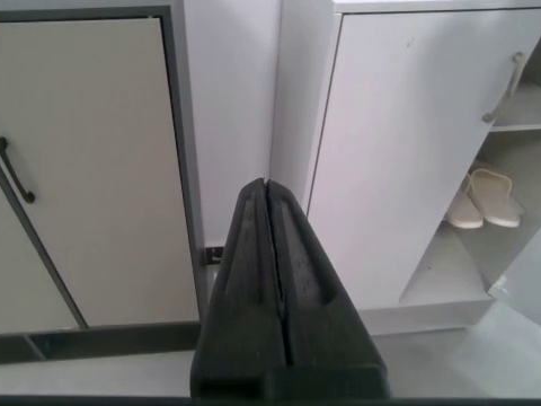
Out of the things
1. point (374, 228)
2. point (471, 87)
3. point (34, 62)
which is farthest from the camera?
point (374, 228)

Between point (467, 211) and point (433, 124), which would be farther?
point (467, 211)

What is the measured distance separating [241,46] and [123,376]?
0.718 meters

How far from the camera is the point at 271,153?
31.62 inches

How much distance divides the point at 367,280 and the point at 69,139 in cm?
57.3

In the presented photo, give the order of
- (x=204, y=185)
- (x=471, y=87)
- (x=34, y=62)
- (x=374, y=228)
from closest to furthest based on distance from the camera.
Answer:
(x=34, y=62) < (x=471, y=87) < (x=374, y=228) < (x=204, y=185)

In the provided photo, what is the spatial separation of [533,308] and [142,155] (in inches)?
31.83

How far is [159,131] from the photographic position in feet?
1.449

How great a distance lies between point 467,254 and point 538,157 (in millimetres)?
283

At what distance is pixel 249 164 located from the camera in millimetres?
814

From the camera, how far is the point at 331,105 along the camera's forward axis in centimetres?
45.8

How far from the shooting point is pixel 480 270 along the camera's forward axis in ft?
2.833

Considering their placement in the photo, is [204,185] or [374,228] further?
[204,185]

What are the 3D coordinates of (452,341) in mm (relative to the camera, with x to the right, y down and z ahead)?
(429, 329, 907)

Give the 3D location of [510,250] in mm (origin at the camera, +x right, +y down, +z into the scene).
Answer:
(477, 96, 778)

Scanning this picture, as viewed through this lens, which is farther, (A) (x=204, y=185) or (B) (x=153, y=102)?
(A) (x=204, y=185)

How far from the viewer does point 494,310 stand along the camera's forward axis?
96.5cm

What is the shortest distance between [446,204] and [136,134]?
1.591 ft

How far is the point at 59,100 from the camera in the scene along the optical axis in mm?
394

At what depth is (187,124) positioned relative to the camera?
515 mm

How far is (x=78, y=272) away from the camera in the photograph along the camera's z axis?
0.586 metres

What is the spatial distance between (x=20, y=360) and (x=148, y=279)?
414 millimetres

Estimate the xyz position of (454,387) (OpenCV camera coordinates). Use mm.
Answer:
(400, 404, 833)
